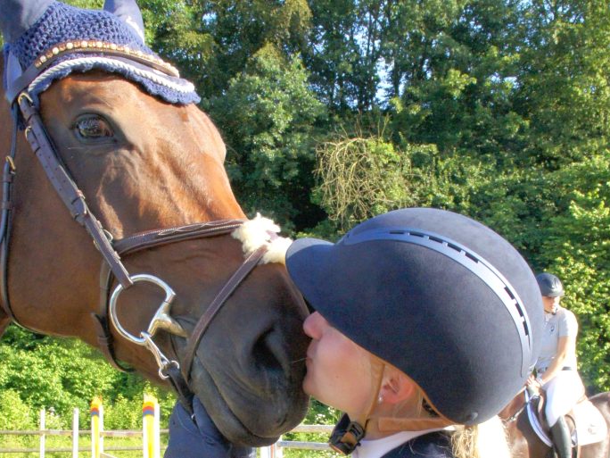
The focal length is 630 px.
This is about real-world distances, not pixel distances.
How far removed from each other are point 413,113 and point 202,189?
69.5 feet

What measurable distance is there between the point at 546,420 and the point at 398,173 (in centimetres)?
1366

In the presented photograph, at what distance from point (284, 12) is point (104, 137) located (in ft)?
72.8

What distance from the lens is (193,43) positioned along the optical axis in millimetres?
20983

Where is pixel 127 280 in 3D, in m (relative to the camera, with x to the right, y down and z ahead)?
(-0.52, 0.15, 1.81)

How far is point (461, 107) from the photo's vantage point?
2359cm

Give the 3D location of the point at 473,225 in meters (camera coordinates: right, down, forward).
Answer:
(0.39, -0.01, 1.44)

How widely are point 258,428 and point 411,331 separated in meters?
0.57

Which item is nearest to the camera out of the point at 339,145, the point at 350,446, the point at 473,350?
the point at 473,350

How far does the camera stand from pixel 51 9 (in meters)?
2.07

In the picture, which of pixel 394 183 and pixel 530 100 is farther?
pixel 530 100

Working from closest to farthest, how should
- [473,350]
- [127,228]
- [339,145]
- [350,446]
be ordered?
[473,350]
[350,446]
[127,228]
[339,145]

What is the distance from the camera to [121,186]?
1869 millimetres

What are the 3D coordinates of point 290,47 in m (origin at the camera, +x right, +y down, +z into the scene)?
(-0.57, -7.04, 24.37)

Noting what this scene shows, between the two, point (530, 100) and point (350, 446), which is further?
point (530, 100)

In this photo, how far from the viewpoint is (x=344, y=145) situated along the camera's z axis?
1919 centimetres

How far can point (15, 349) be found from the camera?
743 inches

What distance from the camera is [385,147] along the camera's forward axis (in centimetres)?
1991

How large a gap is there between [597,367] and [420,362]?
16576 mm

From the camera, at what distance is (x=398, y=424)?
148 centimetres

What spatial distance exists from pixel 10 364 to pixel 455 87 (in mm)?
17136

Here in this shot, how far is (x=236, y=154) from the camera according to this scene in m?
20.6

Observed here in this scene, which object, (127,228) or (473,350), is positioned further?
(127,228)
